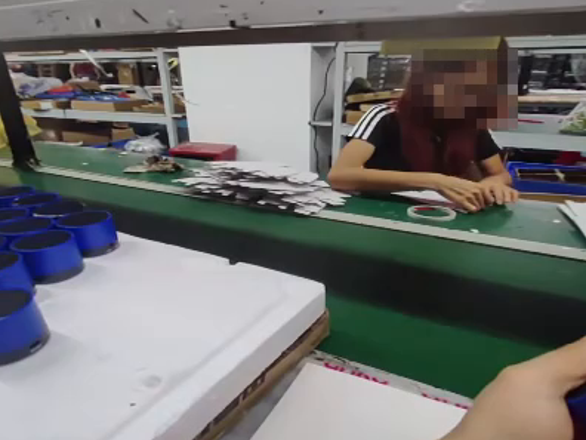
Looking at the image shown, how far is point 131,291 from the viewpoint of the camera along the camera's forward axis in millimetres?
427

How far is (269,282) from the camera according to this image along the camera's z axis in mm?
457

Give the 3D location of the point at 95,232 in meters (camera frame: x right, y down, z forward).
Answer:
(-0.216, 0.018, 0.501)

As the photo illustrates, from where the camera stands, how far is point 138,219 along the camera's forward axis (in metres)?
0.863

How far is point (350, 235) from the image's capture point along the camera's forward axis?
77.4 centimetres

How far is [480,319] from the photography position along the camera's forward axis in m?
0.630

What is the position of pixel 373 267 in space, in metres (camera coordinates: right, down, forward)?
(0.115, 0.092, 0.681)

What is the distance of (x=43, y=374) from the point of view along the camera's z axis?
1.038 feet

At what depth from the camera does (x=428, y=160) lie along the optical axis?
1167 mm

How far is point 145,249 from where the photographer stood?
0.529 m

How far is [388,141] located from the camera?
114.0cm
